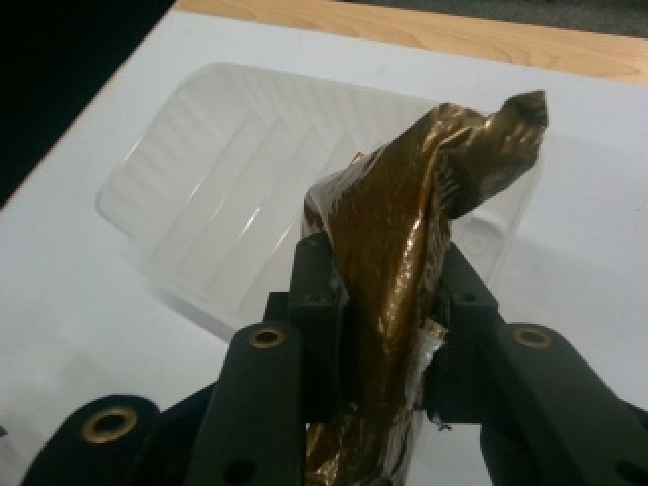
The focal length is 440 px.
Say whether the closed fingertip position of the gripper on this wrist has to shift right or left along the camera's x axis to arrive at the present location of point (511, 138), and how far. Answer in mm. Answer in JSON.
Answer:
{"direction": "right", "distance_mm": 21}

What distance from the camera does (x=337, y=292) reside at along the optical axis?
0.082 m

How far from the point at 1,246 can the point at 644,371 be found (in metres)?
0.525

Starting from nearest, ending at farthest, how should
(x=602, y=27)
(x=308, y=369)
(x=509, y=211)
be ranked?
1. (x=308, y=369)
2. (x=509, y=211)
3. (x=602, y=27)

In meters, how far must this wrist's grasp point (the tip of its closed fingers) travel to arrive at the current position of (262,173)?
0.194

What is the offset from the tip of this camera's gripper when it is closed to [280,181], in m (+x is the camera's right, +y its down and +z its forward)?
(-0.039, -0.047, 0.176)

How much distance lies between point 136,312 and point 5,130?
342 mm

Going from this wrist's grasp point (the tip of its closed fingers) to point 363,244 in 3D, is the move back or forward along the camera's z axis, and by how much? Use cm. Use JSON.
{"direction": "back", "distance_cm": 2.7}

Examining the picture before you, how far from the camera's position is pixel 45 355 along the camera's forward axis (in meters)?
0.353

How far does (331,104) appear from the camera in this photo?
266 mm

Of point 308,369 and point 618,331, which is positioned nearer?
point 308,369

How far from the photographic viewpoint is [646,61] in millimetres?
311

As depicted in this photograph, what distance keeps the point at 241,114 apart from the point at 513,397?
0.295 m

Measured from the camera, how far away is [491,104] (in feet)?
1.039

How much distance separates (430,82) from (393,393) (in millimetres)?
317

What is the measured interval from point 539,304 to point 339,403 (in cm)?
20.7

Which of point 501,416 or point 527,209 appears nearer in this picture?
point 501,416

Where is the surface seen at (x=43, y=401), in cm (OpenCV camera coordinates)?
(-21.1, 12.0, 33.4)

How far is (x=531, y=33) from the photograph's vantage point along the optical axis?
355mm

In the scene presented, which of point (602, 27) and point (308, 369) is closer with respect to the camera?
point (308, 369)

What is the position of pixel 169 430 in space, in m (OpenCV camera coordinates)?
(-0.022, 0.027, 0.063)

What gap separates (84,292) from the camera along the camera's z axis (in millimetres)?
369

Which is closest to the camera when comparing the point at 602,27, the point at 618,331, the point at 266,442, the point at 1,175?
the point at 266,442

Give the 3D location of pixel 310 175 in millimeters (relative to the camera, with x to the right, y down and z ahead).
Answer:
(-8, -44, 286)

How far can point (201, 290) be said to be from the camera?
27.5 centimetres

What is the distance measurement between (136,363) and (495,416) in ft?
1.010

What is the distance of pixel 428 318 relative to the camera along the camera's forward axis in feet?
0.263
